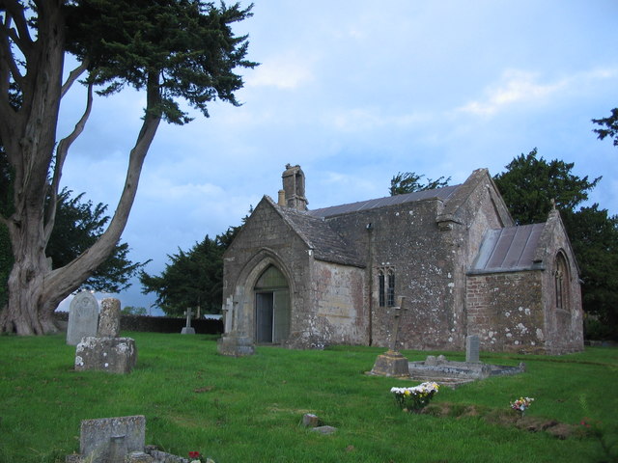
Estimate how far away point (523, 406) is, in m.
7.93
